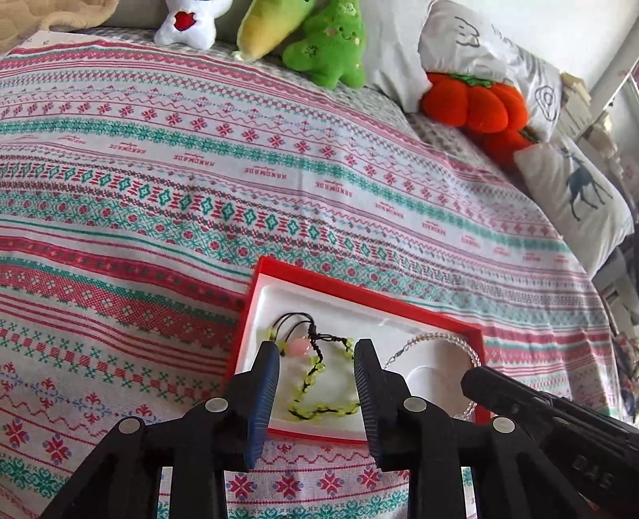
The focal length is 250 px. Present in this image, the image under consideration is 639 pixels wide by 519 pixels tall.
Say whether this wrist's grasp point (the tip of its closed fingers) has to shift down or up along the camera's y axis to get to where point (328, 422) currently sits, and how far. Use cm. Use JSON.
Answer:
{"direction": "down", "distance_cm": 5.2}

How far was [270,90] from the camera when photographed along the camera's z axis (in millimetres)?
297

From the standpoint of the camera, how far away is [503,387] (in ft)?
0.411

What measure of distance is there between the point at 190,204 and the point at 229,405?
6.93 inches

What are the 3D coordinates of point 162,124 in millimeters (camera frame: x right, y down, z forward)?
(-155, -141, 226)

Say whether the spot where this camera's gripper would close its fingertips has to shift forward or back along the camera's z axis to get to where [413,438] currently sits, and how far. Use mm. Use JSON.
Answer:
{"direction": "back", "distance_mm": 64}

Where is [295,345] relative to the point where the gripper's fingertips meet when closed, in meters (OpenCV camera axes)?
(-0.013, 0.010, 0.029)

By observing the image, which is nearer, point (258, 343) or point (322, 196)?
point (258, 343)

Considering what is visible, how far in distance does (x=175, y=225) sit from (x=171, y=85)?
18.6 centimetres

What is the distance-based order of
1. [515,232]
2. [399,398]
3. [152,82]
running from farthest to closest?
[515,232] → [152,82] → [399,398]

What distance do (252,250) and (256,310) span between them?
0.066 meters

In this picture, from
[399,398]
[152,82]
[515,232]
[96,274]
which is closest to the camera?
[399,398]

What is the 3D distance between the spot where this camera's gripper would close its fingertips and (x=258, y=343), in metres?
0.042

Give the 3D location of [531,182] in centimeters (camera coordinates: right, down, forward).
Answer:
(71.5, -28.6, 73.8)

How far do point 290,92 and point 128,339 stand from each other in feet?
1.062

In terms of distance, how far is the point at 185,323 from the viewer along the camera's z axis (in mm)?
171

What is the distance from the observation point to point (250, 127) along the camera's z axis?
0.896ft

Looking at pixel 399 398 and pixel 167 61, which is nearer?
pixel 399 398

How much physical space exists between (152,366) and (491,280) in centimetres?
39.0

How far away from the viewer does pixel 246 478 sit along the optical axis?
0.137 metres

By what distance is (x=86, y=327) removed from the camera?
130 millimetres

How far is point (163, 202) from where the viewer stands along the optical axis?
0.647ft

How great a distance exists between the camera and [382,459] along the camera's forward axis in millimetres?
63

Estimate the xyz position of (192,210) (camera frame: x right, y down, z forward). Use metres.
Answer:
(-0.099, -0.044, 0.205)

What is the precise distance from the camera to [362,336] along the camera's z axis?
0.182 metres

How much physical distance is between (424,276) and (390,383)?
0.705 ft
